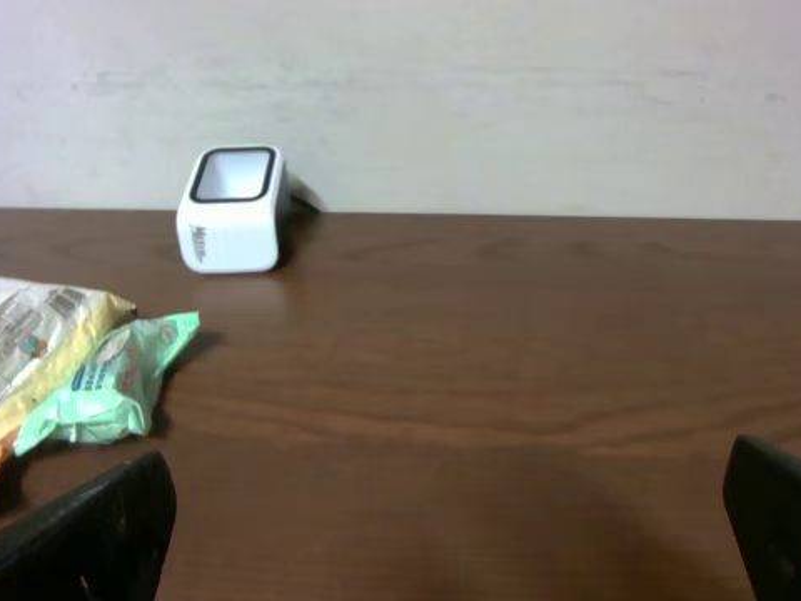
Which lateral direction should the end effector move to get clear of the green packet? Right
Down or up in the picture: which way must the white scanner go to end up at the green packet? Down
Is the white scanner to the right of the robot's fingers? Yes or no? No
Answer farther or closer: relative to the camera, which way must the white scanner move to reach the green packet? Closer
